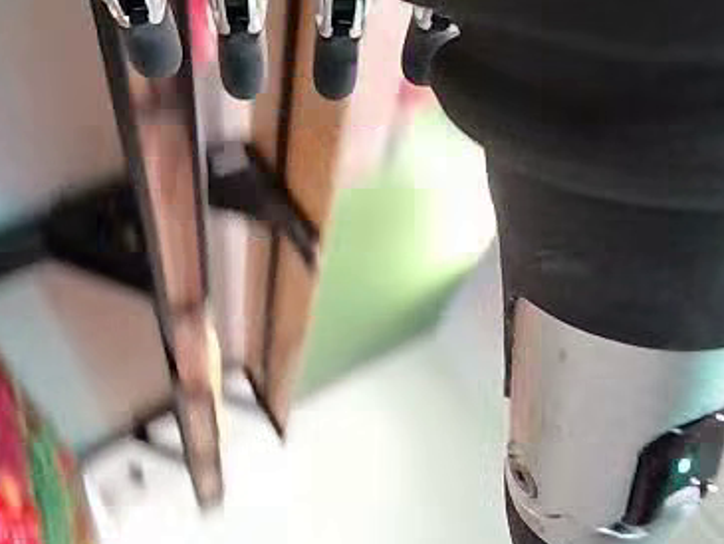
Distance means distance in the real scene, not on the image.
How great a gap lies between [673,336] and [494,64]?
0.04 meters

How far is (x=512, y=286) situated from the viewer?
0.299 feet

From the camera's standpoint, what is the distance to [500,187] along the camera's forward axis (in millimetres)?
83

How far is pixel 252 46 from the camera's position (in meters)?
0.18

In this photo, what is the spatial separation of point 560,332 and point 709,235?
0.02 meters

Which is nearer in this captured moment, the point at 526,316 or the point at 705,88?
the point at 705,88

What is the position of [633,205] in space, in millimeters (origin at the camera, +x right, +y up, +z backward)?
(30, 8, -71)

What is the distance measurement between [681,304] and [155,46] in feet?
0.49

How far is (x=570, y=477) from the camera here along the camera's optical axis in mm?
99

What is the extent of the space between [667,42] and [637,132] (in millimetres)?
10

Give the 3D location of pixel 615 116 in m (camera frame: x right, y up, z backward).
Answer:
(0.026, 0.016, -0.064)

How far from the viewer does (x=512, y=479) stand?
0.364 ft

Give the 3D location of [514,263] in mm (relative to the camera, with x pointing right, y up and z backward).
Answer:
(21, 1, -88)

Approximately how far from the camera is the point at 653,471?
0.304 ft

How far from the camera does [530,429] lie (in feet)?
0.33

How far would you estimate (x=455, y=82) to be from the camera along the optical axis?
76mm

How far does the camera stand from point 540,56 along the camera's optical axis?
0.220 ft
